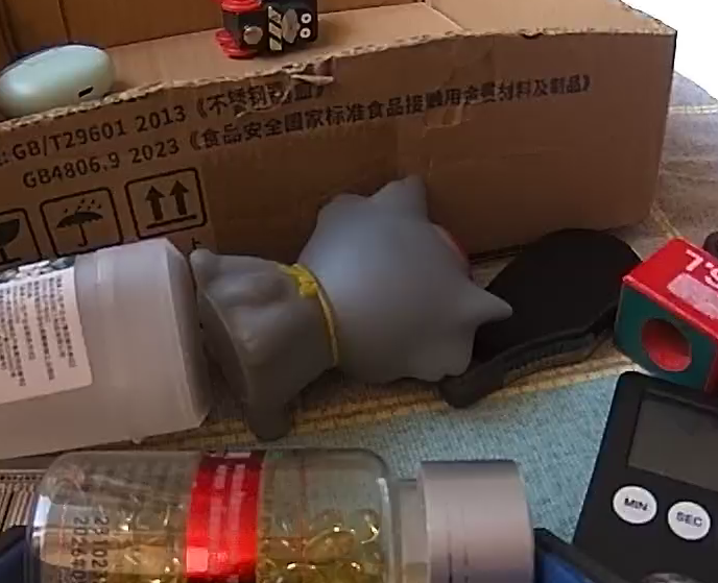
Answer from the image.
Question: What's the depth of the point at column 464, row 273 in this frame? Roughly is fine. Spell it out.
Answer: twenty-one centimetres

Question: For this photo, is the point at column 556, row 187 or the point at column 64, row 192 closer to the camera?
Answer: the point at column 64, row 192

Question: What distance is the point at column 488, row 426 from the camera at? Roughly is fine. Spell it out.
Answer: twenty-one centimetres

